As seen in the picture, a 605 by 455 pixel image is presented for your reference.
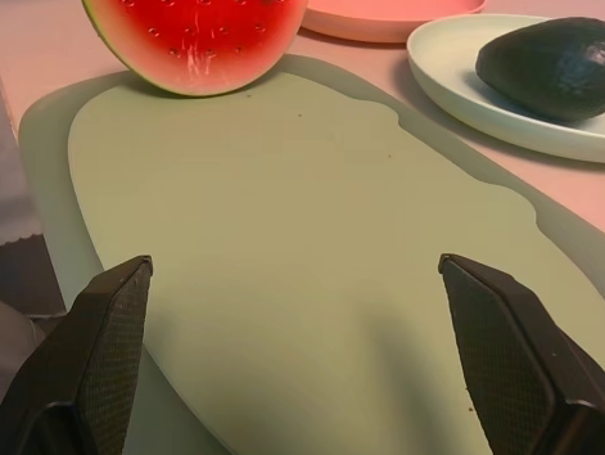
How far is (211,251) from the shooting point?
21.0cm

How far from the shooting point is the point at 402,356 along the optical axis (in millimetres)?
180

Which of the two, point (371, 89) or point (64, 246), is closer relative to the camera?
point (64, 246)

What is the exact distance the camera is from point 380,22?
390mm

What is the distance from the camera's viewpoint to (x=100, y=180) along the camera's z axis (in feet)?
0.788

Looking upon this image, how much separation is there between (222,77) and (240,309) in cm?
18.1

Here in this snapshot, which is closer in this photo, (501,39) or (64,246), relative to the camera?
(64,246)

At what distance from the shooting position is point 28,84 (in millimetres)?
316

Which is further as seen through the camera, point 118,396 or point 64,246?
point 64,246

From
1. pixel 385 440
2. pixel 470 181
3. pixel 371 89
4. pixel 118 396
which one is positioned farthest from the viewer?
pixel 371 89

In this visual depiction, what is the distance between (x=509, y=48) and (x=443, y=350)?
20.1 centimetres

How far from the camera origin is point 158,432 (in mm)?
146

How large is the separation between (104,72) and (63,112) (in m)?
0.061

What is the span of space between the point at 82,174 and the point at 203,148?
0.212 ft

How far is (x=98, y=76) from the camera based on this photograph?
334 millimetres

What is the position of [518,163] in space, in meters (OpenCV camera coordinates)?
(0.117, -0.034, 0.287)

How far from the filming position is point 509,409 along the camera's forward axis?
0.314ft

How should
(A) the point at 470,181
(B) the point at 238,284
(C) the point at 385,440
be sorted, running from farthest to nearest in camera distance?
1. (A) the point at 470,181
2. (B) the point at 238,284
3. (C) the point at 385,440

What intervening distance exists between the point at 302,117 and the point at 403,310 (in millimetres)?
153

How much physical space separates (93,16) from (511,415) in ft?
0.907

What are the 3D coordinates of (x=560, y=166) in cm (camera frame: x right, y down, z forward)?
(13.9, -3.3, 28.6)

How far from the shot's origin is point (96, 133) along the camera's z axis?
0.898 feet

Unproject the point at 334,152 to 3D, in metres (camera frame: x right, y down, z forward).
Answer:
(0.017, -0.041, 0.280)
